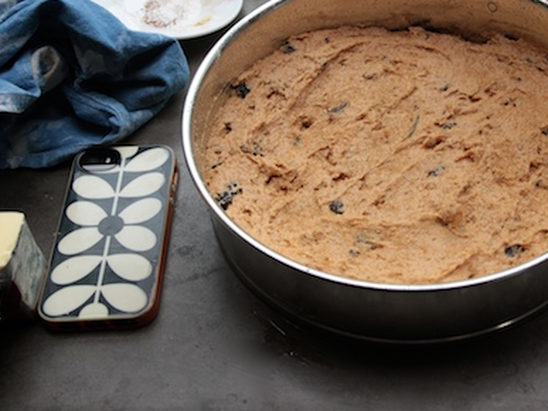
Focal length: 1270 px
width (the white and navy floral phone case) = 6.3 cm.
